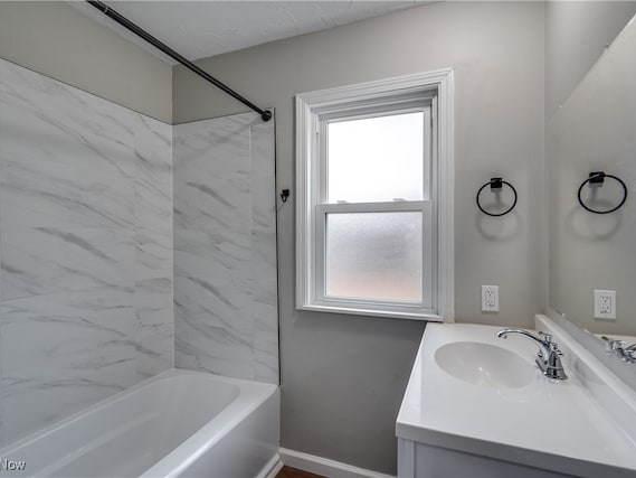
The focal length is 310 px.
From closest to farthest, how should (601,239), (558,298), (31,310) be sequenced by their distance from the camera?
(601,239) < (558,298) < (31,310)

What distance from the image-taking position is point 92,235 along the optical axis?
5.75 ft

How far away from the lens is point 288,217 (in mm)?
1918

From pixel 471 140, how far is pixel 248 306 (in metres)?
1.59

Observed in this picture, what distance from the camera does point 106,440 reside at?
67.9 inches

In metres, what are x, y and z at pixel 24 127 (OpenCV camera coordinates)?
(-1.38, -0.53, 1.48)

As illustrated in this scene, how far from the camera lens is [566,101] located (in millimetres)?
1193

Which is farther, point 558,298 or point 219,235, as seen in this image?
point 219,235

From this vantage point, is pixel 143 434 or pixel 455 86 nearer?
pixel 455 86

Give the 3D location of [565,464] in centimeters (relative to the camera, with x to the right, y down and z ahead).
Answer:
(51, 46, 64)

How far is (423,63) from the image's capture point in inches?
64.5

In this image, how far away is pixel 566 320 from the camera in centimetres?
117

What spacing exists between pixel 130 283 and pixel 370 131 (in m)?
1.75

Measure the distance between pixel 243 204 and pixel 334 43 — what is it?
1.10 metres

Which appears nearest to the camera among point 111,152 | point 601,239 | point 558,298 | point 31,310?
point 601,239

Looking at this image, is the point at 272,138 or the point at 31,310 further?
the point at 272,138

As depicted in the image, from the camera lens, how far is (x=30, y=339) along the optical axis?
1491mm

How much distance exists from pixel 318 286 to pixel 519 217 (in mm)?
1123

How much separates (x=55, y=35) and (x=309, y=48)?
132cm

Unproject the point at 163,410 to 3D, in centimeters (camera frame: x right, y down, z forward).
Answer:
(-98, 109, 200)

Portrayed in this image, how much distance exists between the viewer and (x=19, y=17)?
57.8 inches

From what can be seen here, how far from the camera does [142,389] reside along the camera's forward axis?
6.43 feet

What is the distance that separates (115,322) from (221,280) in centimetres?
64
